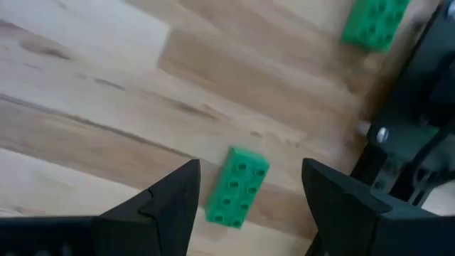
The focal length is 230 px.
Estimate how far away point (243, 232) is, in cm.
22.0
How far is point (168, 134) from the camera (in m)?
0.18
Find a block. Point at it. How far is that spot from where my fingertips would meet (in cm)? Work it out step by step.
Where the fingertips would meet: pixel (254, 167), depth ≈ 10.9 cm
Block: pixel (245, 168), depth ≈ 18.6 cm
Forward = object depth − fingertip depth = 18.6 − 10.9 = 7.7 cm
Right of the fingertips ≈ 0.0 cm
Down from the fingertips ≈ 1.4 cm
Distance = √(forward² + right² + down²) = √(7.7² + 0.0² + 1.4²) = 7.8 cm
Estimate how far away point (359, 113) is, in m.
0.21
